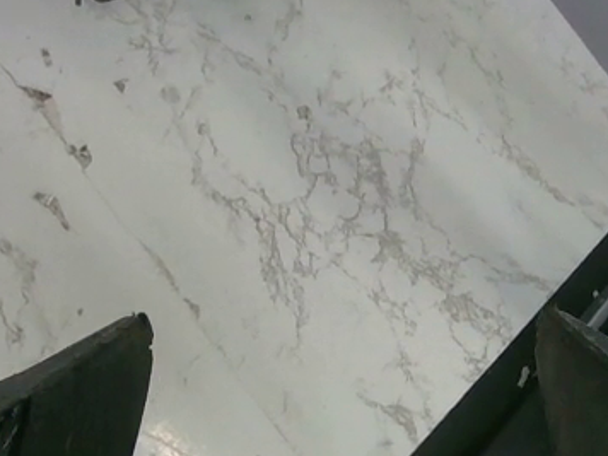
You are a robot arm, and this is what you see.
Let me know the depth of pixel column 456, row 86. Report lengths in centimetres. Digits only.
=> 56.9
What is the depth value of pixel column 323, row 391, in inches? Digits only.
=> 16.2
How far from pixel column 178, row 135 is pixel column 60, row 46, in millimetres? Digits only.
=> 89
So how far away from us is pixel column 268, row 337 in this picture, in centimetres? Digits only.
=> 41.1
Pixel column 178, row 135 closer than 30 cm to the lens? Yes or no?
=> no
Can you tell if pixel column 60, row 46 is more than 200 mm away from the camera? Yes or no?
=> yes
